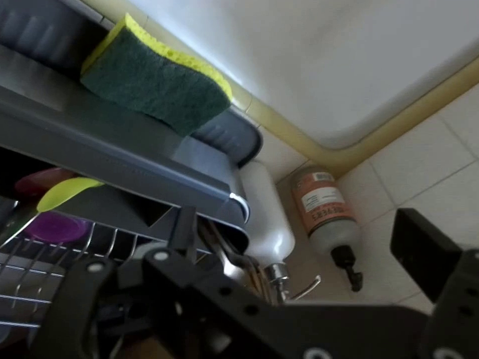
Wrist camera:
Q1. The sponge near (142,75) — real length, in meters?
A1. I'd guess 0.115 m.

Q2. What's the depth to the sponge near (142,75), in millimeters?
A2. Somewhere near 306 mm.

